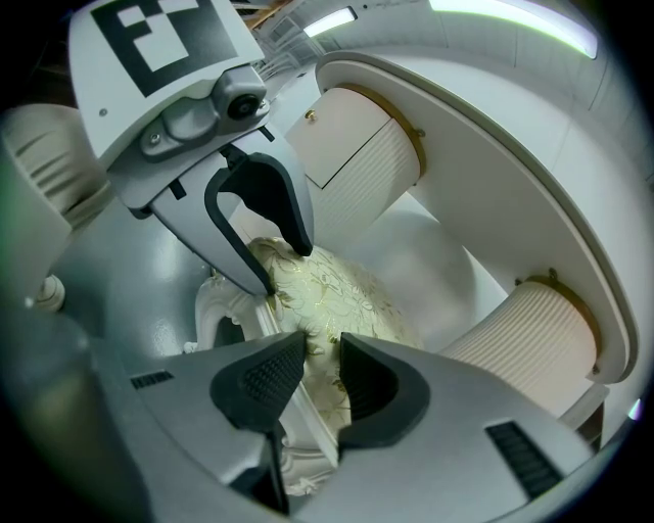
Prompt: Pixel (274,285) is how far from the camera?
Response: Close to 0.121 m.

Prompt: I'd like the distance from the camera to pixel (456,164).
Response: It's roughly 0.244 m from the lens.

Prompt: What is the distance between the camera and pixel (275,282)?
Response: I'd estimate 0.122 m.

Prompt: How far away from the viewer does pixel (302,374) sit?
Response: 0.104 m, roughly.

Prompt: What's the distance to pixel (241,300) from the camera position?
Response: Somewhere near 0.116 m.

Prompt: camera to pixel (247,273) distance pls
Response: Around 0.099 m.

